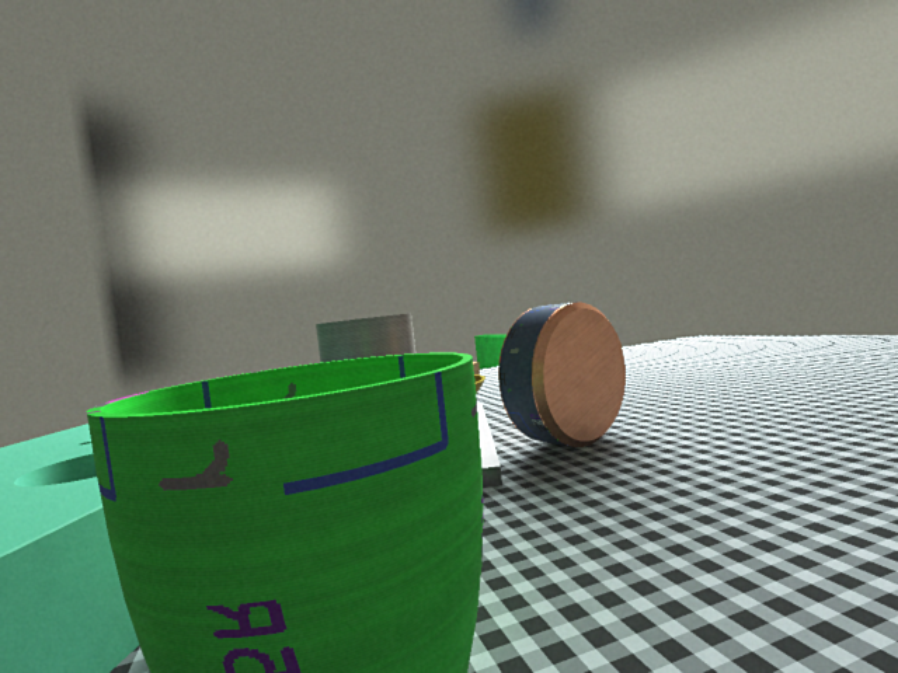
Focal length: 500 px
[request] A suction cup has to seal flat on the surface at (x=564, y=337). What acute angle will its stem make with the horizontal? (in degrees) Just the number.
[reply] 0
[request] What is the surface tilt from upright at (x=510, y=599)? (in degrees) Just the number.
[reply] 90
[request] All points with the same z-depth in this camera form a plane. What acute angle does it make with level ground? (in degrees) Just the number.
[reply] 88
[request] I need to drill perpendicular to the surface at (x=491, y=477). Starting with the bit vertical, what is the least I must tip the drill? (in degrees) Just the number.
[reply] 90
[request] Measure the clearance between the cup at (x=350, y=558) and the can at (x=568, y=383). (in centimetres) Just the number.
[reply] 14
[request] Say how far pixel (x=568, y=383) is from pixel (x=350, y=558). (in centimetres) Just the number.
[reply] 22
